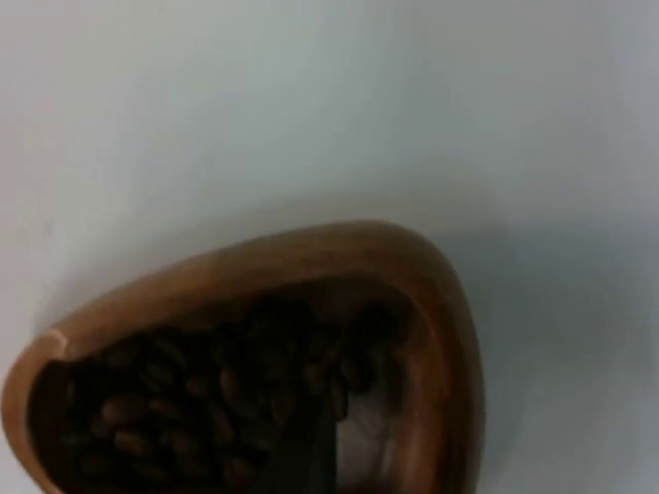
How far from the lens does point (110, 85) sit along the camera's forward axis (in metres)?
0.14

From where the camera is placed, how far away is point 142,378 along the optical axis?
5.24 inches

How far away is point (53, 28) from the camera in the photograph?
0.14 m

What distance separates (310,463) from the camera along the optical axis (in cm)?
8.9

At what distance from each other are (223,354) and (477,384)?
5.4 centimetres

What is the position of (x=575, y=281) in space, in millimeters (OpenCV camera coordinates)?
(55, 4, 140)

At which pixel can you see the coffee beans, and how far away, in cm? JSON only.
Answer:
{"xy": [196, 401], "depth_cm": 13.5}

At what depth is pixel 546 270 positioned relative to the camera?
140 millimetres

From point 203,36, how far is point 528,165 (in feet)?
0.25

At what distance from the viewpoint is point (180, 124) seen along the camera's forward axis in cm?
13.7

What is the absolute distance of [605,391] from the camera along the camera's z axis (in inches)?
5.62

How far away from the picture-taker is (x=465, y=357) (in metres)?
0.13

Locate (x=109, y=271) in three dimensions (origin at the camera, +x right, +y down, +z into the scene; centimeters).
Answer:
(-4.9, 0.1, 14.0)

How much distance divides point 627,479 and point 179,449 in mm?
101

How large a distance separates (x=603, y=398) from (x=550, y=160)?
55 mm
